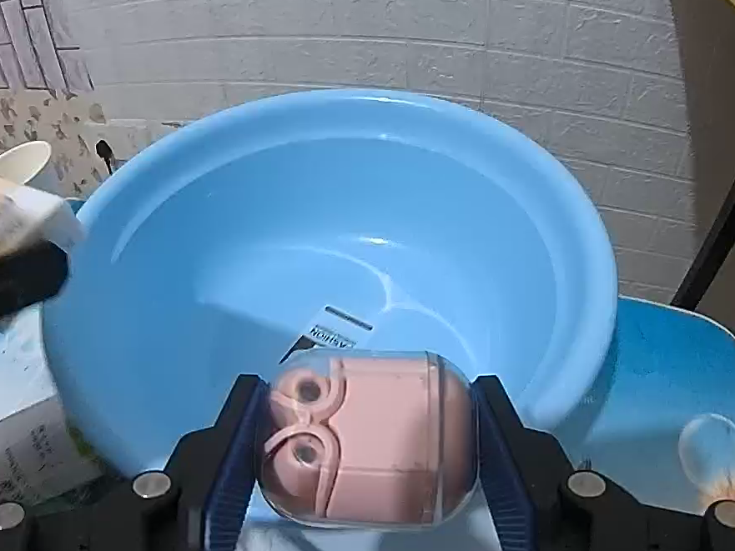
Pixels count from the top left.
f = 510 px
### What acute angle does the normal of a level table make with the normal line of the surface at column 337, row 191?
about 63°

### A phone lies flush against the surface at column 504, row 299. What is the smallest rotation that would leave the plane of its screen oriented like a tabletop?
about 67°

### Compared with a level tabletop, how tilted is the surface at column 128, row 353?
about 69°

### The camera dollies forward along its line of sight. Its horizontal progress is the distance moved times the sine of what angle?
about 43°

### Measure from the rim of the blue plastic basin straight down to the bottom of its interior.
about 3.6 inches

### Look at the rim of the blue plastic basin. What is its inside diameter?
about 9.2 inches

